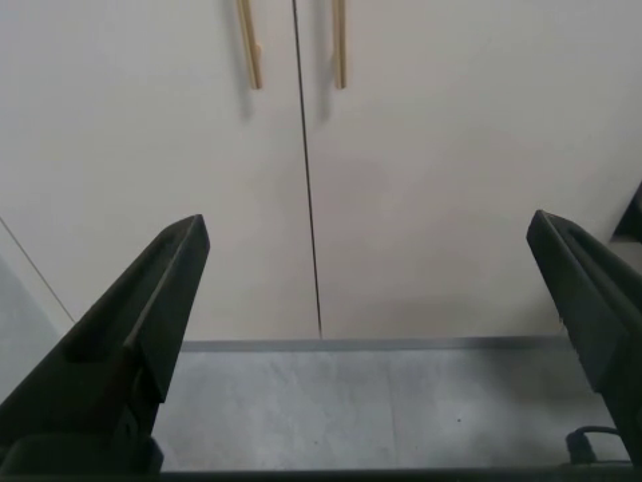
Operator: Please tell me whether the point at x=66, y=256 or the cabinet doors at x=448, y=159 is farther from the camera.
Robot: The point at x=66, y=256
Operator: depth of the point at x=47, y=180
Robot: 0.511 meters
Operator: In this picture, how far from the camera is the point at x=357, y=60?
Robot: 0.411 meters
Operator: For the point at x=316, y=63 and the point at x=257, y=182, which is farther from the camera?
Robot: The point at x=257, y=182
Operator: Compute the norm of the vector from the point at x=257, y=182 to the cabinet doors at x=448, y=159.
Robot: 0.220 meters
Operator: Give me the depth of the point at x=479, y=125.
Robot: 0.455 meters
